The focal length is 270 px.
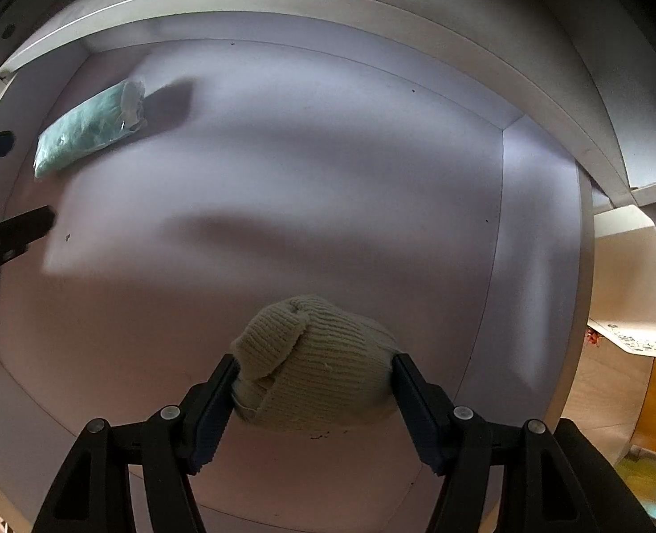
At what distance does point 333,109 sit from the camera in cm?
16.1

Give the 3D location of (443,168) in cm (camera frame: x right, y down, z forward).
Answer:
(7.8, -6.6, 16.5)

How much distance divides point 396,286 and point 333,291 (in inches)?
1.42

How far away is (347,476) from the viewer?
0.141 m

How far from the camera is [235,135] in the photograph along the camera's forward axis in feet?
0.497

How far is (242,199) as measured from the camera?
0.148m

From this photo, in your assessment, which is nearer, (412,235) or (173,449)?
(173,449)

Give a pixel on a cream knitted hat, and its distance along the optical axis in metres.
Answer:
[312, 366], 0.087 metres

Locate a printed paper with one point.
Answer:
(633, 343)

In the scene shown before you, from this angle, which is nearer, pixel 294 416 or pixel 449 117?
pixel 294 416

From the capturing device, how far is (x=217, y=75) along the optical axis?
155mm

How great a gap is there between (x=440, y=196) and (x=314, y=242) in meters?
0.087

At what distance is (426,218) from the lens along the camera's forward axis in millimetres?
159

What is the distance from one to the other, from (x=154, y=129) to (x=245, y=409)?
0.184 meters

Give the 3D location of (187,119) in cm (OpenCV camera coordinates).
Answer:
(-9.4, -10.2, 15.0)

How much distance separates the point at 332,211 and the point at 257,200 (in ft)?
0.142

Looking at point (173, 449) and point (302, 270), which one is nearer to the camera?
point (173, 449)

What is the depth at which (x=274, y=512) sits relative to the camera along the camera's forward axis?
0.132 metres

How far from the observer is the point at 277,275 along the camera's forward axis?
0.146 meters
